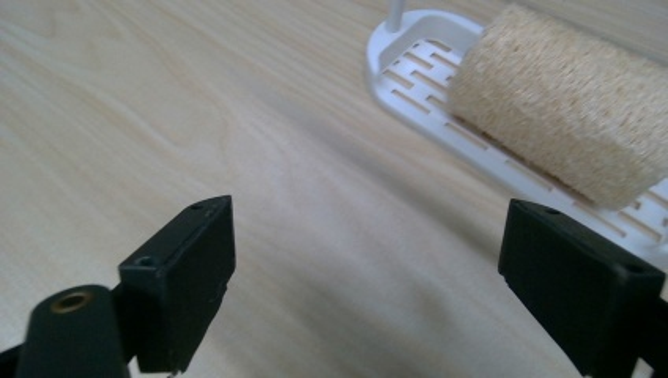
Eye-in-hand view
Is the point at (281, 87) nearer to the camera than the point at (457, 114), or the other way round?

the point at (457, 114)

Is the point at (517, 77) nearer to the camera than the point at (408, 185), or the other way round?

the point at (517, 77)

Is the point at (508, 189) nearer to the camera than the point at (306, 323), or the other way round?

the point at (306, 323)

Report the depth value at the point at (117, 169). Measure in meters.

0.150 m

